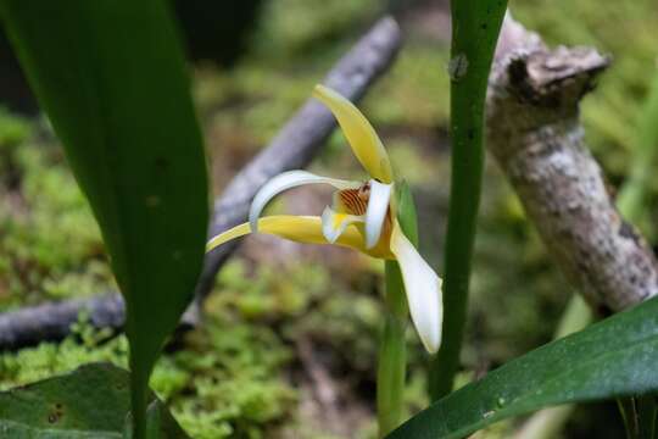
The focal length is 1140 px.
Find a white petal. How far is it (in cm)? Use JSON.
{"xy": [419, 290], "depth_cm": 16.6}
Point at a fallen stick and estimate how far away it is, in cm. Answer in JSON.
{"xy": [563, 167], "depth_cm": 24.5}
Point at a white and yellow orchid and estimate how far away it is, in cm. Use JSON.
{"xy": [356, 217], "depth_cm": 17.5}
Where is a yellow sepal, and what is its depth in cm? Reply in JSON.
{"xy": [299, 234], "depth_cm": 18.2}
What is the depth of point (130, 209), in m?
0.150
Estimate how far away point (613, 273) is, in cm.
24.4
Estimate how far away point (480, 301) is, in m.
0.336
